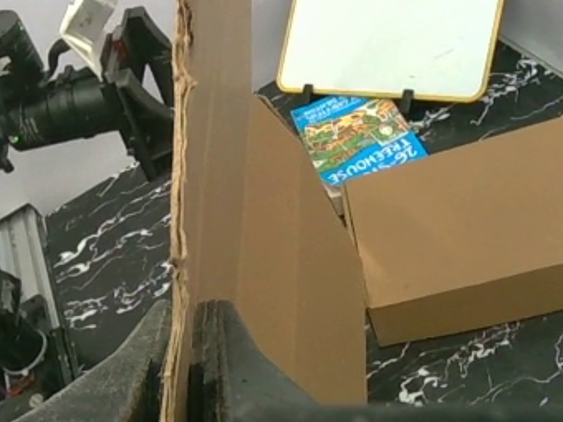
distance camera to point column 471, row 100 (centimetres) = 83
depth at point column 234, row 350 (centimetres) = 10
depth at point column 115, row 285 (centimetres) = 85
point column 553, row 81 vs point column 237, row 335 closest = point column 237, row 335
depth reading for point column 381, row 90 (centimetres) = 89
point column 25, row 308 camera distance (centimetres) = 88
